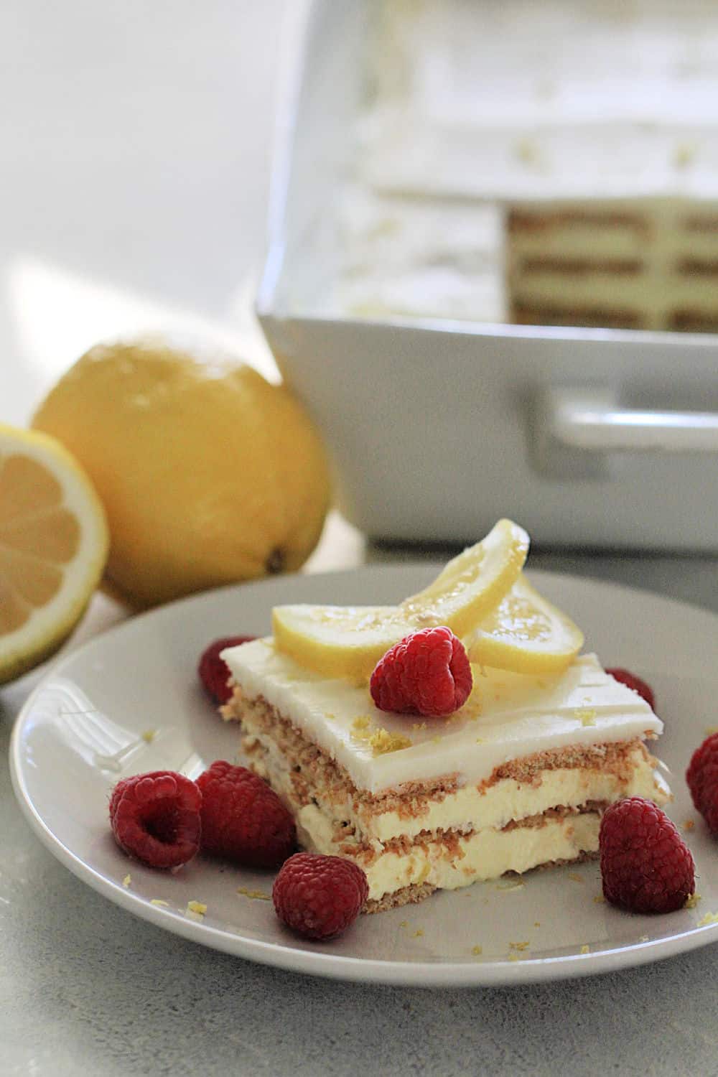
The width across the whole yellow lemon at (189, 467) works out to 2.5 inches.
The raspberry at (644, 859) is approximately 0.7 inches in width.
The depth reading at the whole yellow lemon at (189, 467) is 18.6 inches.
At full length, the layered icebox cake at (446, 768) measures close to 3.3 inches.
